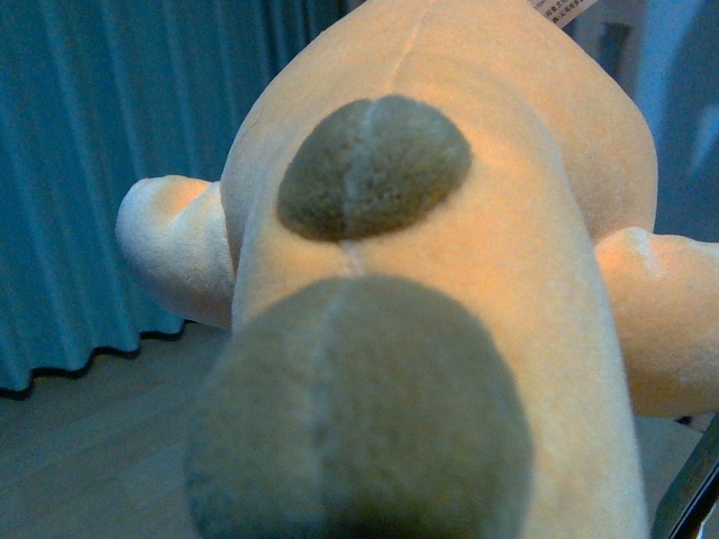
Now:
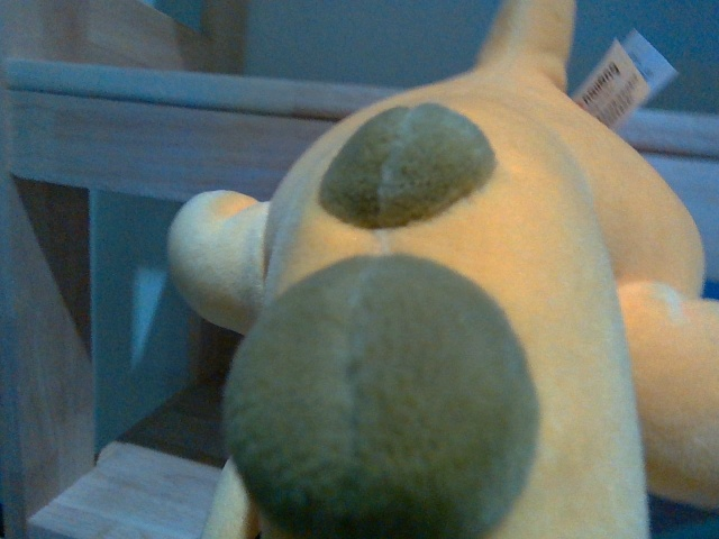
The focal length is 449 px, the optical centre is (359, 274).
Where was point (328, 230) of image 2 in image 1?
moved
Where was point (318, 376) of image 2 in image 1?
moved
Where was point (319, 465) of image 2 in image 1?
on the gripper
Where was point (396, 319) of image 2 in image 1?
moved
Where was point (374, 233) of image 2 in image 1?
moved
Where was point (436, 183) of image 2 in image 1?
moved
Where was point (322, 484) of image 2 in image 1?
on the gripper
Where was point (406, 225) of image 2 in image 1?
moved
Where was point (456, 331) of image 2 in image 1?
moved
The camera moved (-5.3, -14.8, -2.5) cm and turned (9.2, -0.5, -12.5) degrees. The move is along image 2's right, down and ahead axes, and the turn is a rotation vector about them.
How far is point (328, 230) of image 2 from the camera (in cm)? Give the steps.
Match in image 1: it moved, so can't triangulate
Depth by eye ≈ 7.3 cm
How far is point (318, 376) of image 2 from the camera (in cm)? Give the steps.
Match in image 1: it moved, so can't triangulate
Depth by eye ≈ 5.7 cm
